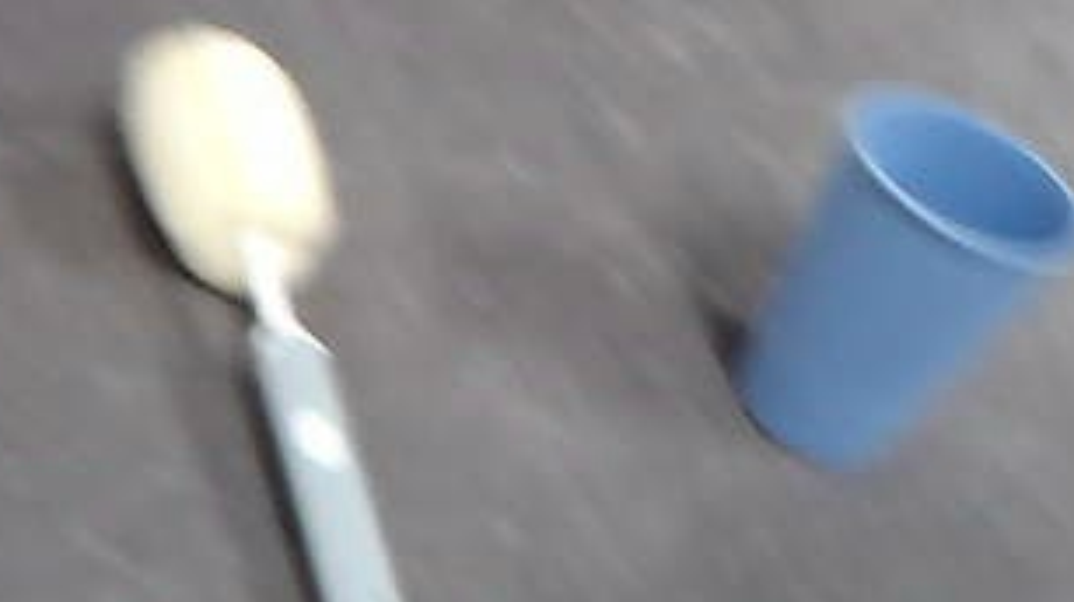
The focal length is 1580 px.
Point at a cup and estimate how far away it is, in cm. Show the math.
Location: (869, 320)
Edges: (742, 401), (1007, 136)
Size in the image = sqrt((1007 - 742)^2 + (401 - 136)^2) = 375 px
True size: about 12.4 cm
Distance = focal length * true size / size in the image = 1580 * 12.4 / 375 = 52.2 cm
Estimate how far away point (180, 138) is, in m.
0.476
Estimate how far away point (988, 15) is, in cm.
90.0
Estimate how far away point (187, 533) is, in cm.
41.8
